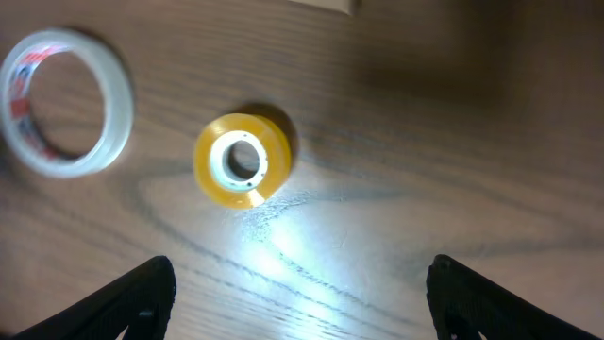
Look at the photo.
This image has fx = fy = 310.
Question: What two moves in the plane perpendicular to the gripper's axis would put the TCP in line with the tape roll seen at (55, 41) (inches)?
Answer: left by 6.2 and up by 2.6

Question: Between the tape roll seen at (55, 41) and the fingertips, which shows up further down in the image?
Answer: the fingertips

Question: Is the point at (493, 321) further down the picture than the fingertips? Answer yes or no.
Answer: yes

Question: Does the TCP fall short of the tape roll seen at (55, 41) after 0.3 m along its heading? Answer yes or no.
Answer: no

